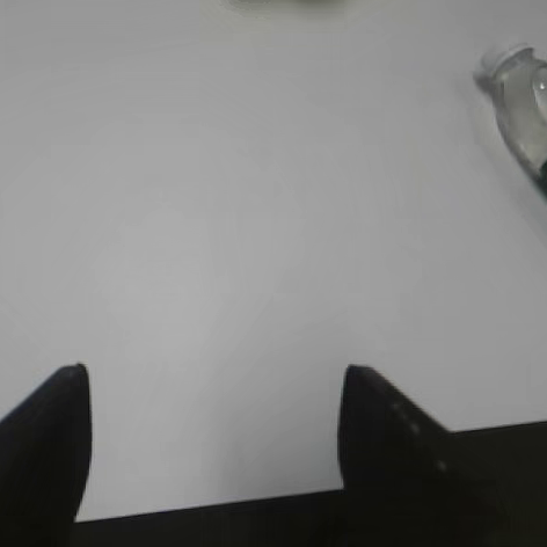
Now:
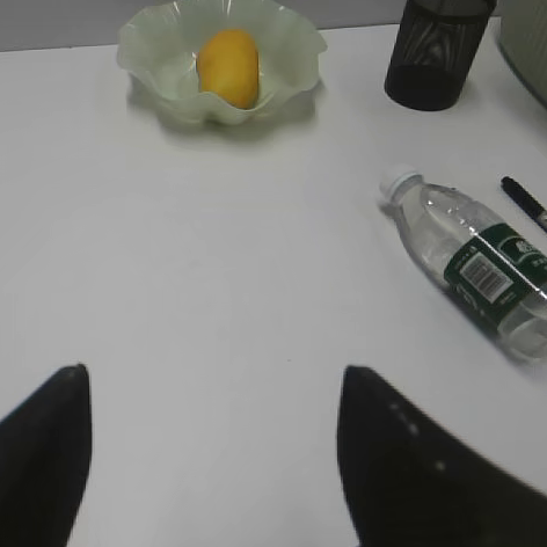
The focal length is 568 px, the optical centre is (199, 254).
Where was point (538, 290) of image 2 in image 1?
out of view
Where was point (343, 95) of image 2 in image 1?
out of view
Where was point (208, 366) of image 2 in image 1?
[284, 270]
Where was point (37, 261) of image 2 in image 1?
[109, 156]
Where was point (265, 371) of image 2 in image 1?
[342, 275]
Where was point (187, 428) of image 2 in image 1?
[265, 331]
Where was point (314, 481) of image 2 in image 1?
hidden
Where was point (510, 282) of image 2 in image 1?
out of view
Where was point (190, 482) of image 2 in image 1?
[270, 381]
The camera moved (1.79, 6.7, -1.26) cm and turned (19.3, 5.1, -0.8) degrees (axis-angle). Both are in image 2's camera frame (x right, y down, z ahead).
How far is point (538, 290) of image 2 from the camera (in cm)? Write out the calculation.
Match in image 1: out of view, so can't triangulate
Depth by eye ≈ 37.3 cm
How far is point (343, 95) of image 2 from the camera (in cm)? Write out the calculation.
Match in image 1: out of view, so can't triangulate
Depth by eye ≈ 60.9 cm
